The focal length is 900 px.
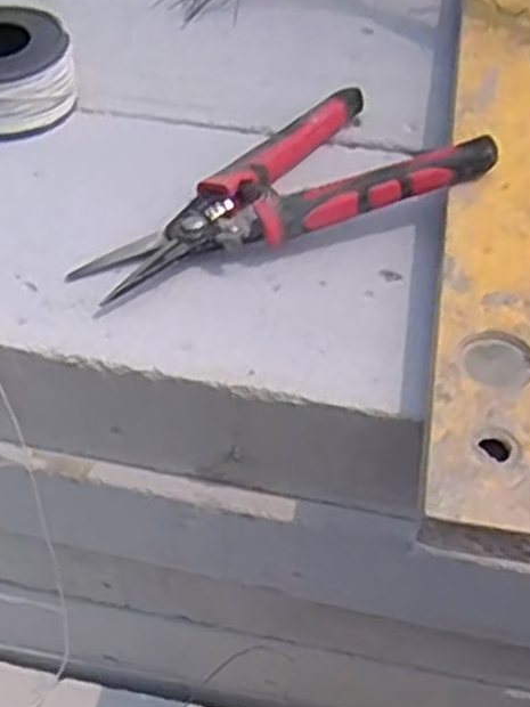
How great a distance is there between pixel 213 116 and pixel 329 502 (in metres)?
0.253

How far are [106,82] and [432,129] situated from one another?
20.4cm

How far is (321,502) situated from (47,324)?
0.513 ft

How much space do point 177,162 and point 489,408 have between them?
246mm

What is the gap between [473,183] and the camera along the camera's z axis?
458mm

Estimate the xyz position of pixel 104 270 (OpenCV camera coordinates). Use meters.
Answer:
(-0.080, -0.040, 0.444)

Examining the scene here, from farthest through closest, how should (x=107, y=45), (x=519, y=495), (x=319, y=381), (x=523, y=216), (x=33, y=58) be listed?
(x=107, y=45), (x=33, y=58), (x=523, y=216), (x=319, y=381), (x=519, y=495)

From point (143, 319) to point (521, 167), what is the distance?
0.693ft

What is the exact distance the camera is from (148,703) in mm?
589

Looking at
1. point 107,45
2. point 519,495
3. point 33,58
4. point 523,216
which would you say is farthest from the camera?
point 107,45

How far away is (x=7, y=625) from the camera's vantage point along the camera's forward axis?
0.599 meters

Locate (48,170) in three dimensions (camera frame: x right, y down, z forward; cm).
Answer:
(-12.2, -10.2, 50.6)

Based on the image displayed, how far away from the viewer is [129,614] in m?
0.560

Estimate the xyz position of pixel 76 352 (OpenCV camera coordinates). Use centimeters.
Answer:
(-8.5, 0.0, 40.4)

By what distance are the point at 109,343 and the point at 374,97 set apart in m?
0.252

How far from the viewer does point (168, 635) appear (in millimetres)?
571

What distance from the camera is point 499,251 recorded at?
42.7 centimetres

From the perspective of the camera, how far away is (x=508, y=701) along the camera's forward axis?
0.540 m

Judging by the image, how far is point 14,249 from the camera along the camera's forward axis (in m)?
0.456

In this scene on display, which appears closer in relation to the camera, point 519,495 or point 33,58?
point 519,495

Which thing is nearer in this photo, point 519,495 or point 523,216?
point 519,495

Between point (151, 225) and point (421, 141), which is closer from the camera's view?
point (151, 225)

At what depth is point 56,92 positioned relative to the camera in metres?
0.524
